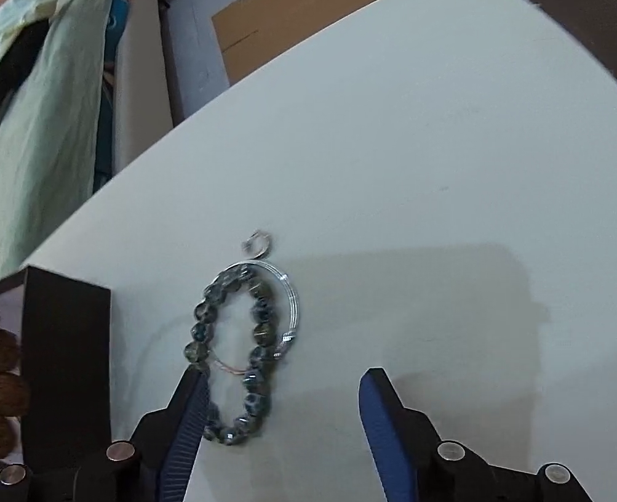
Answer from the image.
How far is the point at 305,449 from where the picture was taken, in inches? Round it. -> Roughly 5in from the viewpoint.
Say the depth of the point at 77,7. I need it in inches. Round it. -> The camera is 23in from the point at 77,7.
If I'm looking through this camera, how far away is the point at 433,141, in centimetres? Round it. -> Looks like 15cm.
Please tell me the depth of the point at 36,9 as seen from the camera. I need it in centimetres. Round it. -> The point at 36,9 sits about 48cm away.
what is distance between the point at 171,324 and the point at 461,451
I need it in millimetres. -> Straight line: 146mm.
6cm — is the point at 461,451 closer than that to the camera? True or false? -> false
